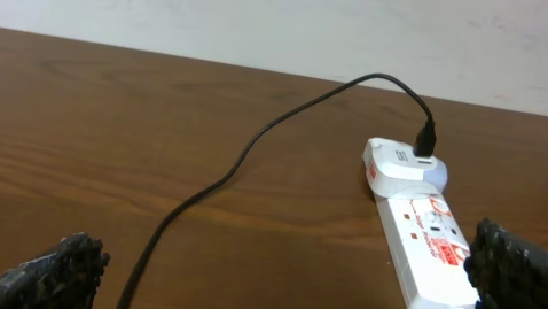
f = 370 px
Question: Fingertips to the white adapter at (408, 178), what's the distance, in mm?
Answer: 272

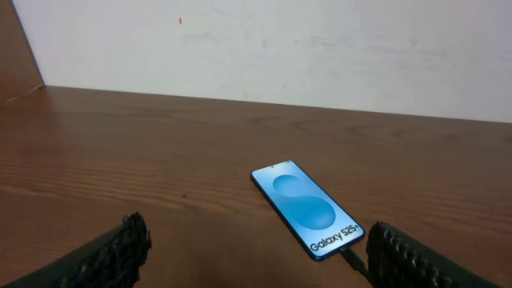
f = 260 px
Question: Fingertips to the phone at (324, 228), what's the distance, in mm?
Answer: 227

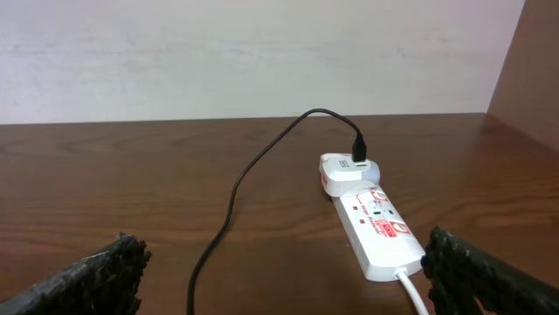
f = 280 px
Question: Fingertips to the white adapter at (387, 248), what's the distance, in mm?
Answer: 221

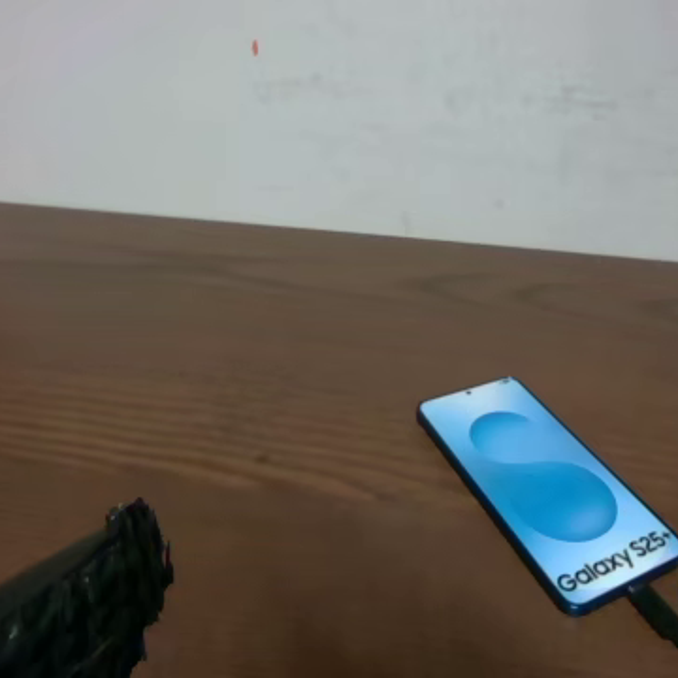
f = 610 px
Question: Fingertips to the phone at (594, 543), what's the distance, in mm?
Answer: 227

